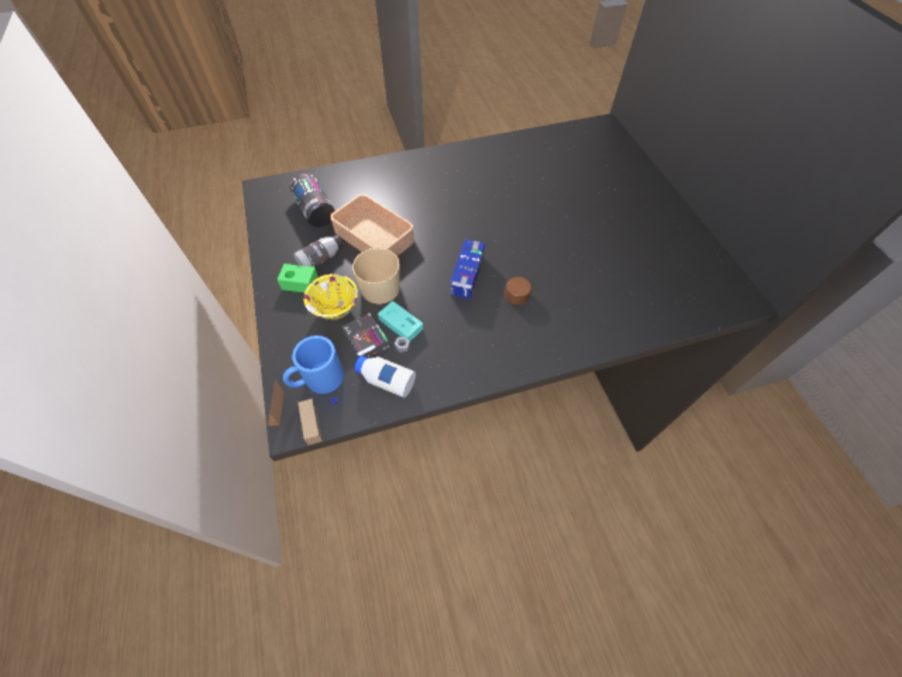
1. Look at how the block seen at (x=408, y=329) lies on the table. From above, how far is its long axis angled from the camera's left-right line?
41 deg.
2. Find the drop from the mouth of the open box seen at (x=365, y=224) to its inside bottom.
0.040 m.
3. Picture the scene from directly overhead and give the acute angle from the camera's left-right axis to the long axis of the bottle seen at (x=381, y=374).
24 deg.
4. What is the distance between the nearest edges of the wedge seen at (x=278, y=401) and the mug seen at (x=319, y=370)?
0.014 m.
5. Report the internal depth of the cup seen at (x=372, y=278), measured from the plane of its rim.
0.070 m.
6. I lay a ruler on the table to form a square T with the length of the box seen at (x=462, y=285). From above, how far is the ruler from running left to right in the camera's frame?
15 deg.
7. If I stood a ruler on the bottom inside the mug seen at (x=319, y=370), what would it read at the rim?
0.084 m.
